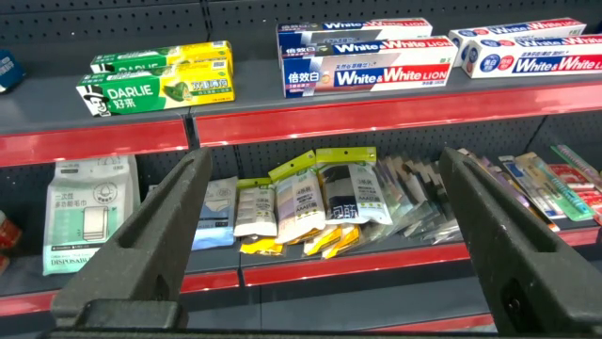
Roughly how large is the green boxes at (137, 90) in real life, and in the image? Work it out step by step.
Physical size ≈ 18.5 cm
Edges: (82, 97), (231, 80)
Size in pixels = √((231 − 82)² + (97 − 80)²) = 150 px
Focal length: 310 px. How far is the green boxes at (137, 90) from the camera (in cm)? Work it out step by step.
Distance from the camera = focal length × physical size ÷ size in pixels = 310 × 18.5 ÷ 150 = 38.2 cm
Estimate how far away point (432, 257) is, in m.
0.689
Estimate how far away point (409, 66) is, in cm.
40.1
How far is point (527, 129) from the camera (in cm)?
87.5
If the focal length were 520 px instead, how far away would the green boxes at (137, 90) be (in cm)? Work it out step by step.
Distance from the camera = focal length × physical size ÷ size in pixels = 520 × 18.5 ÷ 150 = 64.1 cm
